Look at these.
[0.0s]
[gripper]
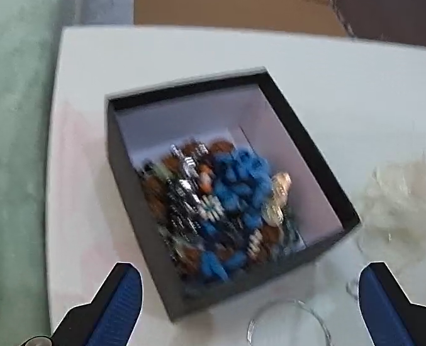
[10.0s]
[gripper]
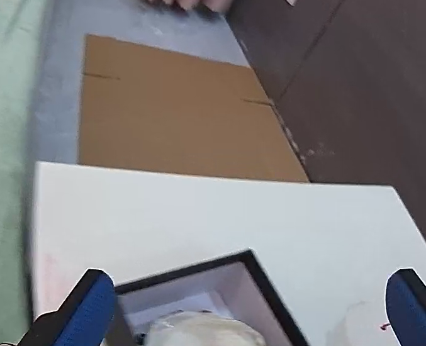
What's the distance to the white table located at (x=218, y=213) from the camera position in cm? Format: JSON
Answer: {"result_cm": 35.3}
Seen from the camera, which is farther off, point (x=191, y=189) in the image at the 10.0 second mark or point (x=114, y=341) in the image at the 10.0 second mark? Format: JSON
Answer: {"result": "point (x=191, y=189) in the image at the 10.0 second mark"}
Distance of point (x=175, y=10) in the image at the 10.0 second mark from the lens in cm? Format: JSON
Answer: {"result_cm": 165.0}
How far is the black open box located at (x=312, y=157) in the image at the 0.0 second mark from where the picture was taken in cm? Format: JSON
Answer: {"result_cm": 22.0}
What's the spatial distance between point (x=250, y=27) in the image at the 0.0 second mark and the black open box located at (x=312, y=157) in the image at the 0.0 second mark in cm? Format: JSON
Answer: {"result_cm": 95.3}
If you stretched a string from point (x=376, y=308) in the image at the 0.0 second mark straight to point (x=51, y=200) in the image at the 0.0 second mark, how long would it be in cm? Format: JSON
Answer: {"result_cm": 19.5}
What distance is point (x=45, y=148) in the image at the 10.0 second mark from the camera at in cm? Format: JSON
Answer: {"result_cm": 88.4}
